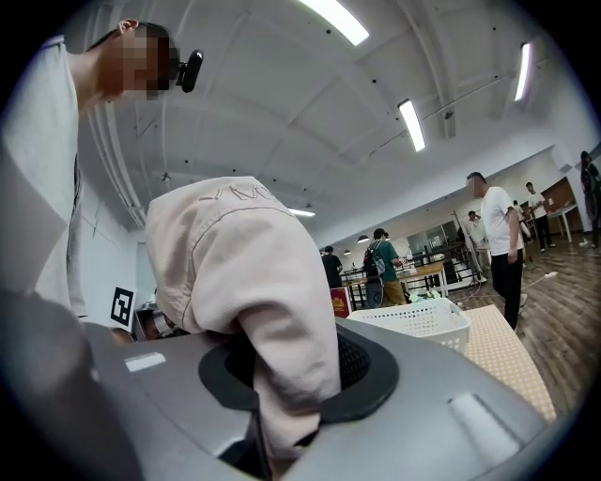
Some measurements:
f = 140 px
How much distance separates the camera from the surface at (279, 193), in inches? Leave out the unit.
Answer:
148.8
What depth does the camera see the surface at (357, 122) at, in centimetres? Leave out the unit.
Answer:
221.3
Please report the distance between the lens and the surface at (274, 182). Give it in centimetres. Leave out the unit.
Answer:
360.0
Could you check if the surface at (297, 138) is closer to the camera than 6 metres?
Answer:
Yes.
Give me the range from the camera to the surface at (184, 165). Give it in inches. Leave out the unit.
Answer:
88.7
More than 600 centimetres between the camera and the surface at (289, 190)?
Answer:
No.
